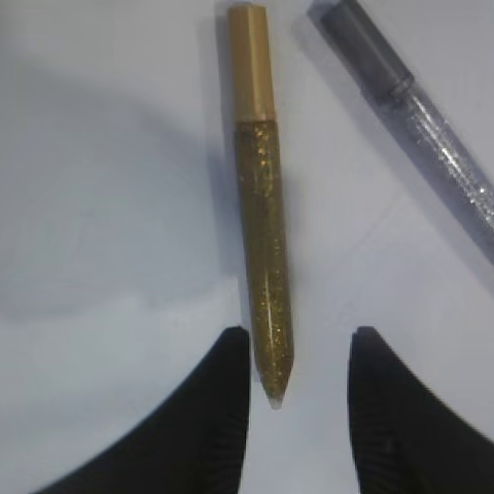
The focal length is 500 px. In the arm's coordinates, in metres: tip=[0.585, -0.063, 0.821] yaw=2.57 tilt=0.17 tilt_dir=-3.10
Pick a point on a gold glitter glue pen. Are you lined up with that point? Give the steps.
Gold glitter glue pen: at (263, 207)
Where the gripper would land: (279, 286)
Error right in the picture ≈ -0.004 m
Error up in the picture ≈ 0.027 m
Picture right, in the arm's axes = (cos(yaw), sin(yaw)) = (cos(2.57), sin(2.57)) = (-0.841, 0.541)
Picture up, in the arm's axes = (-sin(yaw), cos(yaw)) = (-0.541, -0.841)
Move = error right * picture right + error up * picture up = -0.004 * (-0.841, 0.541) + 0.027 * (-0.541, -0.841) = (-0.011, -0.025) m
New position = tip + move = (0.585, -0.063) + (-0.011, -0.025) = (0.574, -0.088) m
Length of the move = sqrt((-0.011)^2 + (-0.025)^2) = 0.027 m
Lined up (within 0.02 m)? 0.027 >= 0.02, so no
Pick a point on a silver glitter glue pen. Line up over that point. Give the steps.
Silver glitter glue pen: at (446, 165)
Where the gripper would land: (279, 286)
Error right in the picture ≈ 0.057 m
Error up in the picture ≈ 0.038 m
Picture right, in the arm's axes = (cos(yaw), sin(yaw)) = (cos(2.57), sin(2.57)) = (-0.841, 0.541)
Picture up, in the arm's axes = (-sin(yaw), cos(yaw)) = (-0.541, -0.841)
Move = error right * picture right + error up * picture up = 0.057 * (-0.841, 0.541) + 0.038 * (-0.541, -0.841) = (-0.068, -0.001) m
New position = tip + move = (0.585, -0.063) + (-0.068, -0.001) = (0.517, -0.064) m
Length of the move = sqrt((-0.068)^2 + (-0.001)^2) = 0.068 m
Lined up before the move (within 0.02 m)? 0.068 >= 0.02, so no
